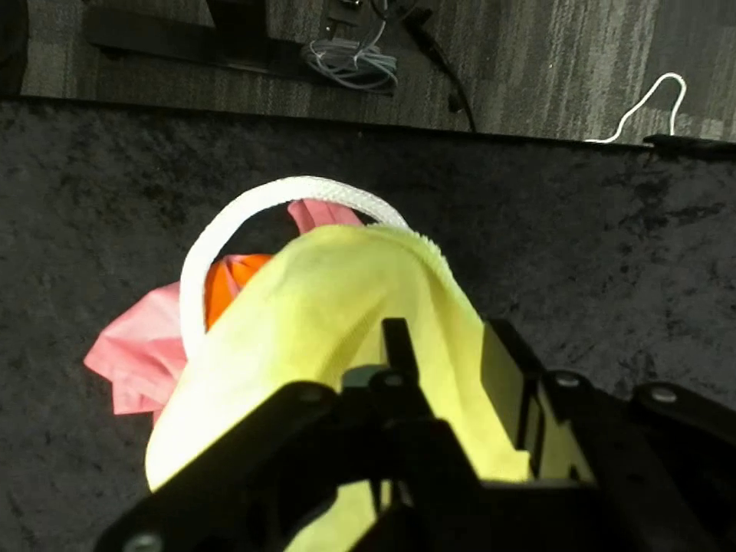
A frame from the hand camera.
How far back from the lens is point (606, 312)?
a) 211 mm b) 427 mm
b
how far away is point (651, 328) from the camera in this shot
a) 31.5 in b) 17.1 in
b
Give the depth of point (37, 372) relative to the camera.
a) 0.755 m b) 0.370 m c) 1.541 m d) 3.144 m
b
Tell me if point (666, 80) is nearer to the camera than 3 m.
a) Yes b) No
a
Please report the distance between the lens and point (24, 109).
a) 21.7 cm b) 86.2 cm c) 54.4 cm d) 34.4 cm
d
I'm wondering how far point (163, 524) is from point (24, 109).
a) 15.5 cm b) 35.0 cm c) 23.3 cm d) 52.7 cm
b
